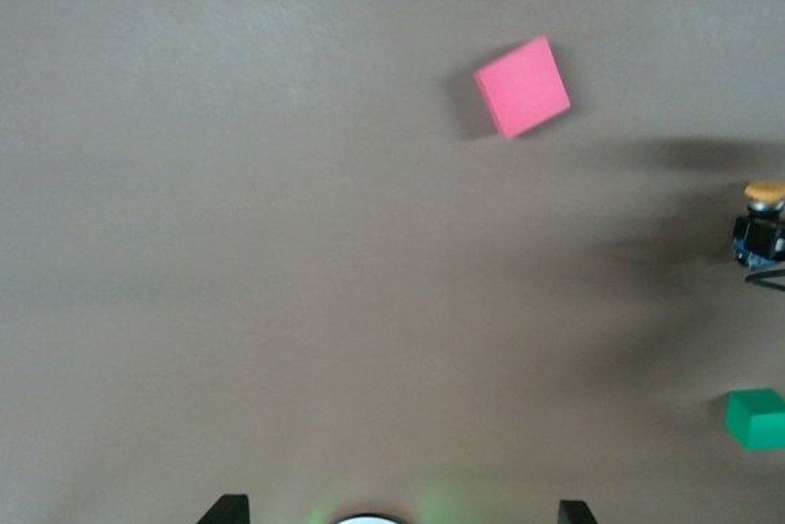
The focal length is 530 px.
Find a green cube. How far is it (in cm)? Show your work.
Pixel: (762, 419)
Edge pixels: (760, 389), (760, 448)
Size in pixels = 448 - 389 = 59 px
Real size ≈ 6.9 cm
Depth = focal length · real size / size in pixels = 530 · 6.9 / 59 = 62.0 cm
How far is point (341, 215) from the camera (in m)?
0.537
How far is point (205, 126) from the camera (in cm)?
50.1
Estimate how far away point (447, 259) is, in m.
0.556
